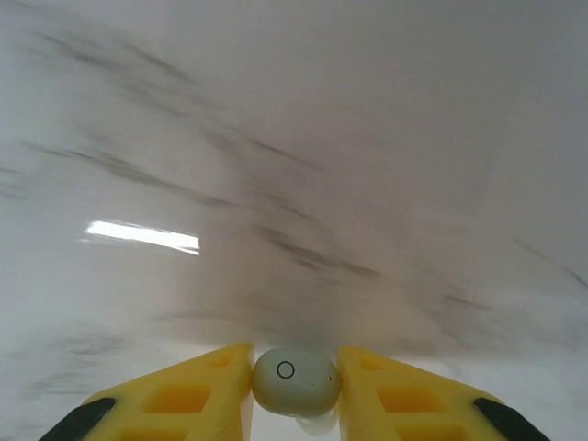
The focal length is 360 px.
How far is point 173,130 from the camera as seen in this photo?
77mm

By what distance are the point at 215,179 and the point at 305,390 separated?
51mm

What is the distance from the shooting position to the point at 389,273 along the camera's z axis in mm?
89

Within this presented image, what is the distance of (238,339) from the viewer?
9.9cm

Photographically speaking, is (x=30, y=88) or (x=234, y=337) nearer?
(x=30, y=88)

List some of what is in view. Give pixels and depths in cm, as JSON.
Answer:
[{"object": "mint green earbud", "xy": [294, 380], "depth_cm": 8.0}]

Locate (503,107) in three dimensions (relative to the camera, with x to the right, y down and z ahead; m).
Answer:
(0.042, -0.023, 0.073)

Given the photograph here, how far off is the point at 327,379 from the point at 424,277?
0.034 metres

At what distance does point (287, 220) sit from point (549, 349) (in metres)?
0.079

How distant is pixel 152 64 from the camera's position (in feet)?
0.238

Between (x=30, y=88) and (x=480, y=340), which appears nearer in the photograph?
(x=30, y=88)

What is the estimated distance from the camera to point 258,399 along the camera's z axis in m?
0.083

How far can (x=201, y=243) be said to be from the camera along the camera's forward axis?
88mm

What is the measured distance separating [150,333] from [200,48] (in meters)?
0.074

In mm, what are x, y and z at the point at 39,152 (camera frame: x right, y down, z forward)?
(-57, -16, 80)

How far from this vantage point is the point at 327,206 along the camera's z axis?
83mm

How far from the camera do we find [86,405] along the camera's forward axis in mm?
62
